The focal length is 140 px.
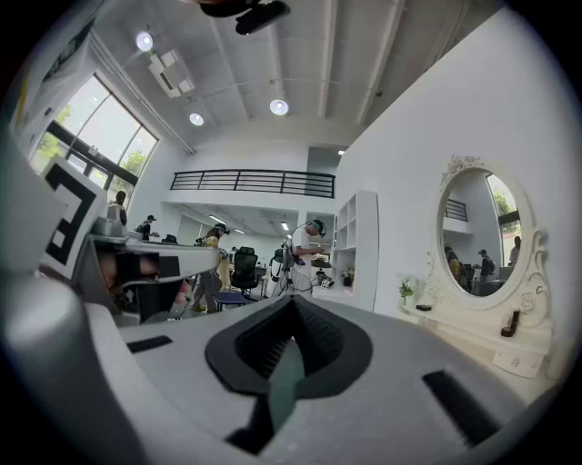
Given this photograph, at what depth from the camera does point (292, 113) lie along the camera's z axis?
4132 millimetres

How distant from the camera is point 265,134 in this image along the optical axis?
4.312m

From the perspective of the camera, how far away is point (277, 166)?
13.598 ft

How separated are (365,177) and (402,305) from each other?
165.1 centimetres

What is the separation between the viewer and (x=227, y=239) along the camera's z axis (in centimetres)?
645.5

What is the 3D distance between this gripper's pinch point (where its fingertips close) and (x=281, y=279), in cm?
167.5

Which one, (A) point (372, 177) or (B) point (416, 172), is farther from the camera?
(A) point (372, 177)

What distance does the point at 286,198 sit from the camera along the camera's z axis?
12.298ft

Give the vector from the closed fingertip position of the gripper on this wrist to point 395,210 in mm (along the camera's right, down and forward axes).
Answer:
(908, -221, 932)

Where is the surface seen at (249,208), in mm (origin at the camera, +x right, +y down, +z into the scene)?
(-1311, -639, 4062)

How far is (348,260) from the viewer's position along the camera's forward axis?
6.069 feet

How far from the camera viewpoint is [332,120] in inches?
166.80

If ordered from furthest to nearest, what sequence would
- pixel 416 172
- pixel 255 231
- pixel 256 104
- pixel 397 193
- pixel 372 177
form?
pixel 255 231 → pixel 256 104 → pixel 372 177 → pixel 397 193 → pixel 416 172

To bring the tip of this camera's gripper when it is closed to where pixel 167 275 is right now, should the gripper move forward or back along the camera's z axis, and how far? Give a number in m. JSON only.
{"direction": "back", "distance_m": 0.019}

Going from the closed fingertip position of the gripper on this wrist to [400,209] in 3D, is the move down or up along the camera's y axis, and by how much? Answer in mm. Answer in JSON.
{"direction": "up", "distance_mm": 218}

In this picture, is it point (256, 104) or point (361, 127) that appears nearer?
point (256, 104)

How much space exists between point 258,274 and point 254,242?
3.667 meters

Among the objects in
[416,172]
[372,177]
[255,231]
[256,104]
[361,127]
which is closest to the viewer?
[416,172]

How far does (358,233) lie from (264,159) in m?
4.089

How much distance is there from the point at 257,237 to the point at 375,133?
5.941 metres

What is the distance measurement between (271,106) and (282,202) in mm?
2841

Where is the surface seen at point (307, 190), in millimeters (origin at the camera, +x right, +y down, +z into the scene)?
(442, -1133, 3878)

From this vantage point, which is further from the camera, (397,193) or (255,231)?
(255,231)

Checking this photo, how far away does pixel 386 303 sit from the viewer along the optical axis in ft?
3.144

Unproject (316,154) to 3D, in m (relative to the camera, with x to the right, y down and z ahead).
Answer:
(0.855, -2.621, 4.442)

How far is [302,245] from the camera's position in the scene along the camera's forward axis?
5.450ft

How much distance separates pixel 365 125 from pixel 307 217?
4.171 metres
